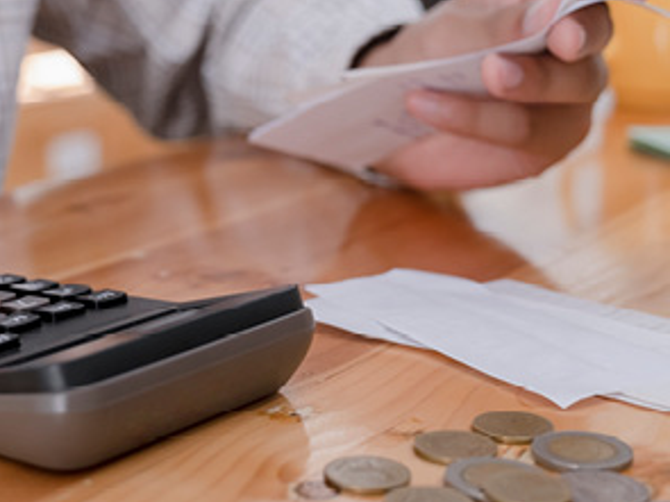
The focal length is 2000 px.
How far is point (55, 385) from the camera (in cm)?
50.4
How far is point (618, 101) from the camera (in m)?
1.151
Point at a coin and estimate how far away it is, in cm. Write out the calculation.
Location: (580, 450)
Edges: (532, 448), (632, 455)
Apparent size = sqrt((632 - 532)^2 + (455 - 448)^2) = 100 px
Actual size: about 2.6 cm
Depth = focal length * actual size / apparent size = 2000 * 2.6 / 100 = 52.0 cm
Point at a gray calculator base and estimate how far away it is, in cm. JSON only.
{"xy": [71, 410], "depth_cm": 50.0}
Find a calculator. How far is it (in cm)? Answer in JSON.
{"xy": [35, 364], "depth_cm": 51.1}
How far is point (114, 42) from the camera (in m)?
1.178
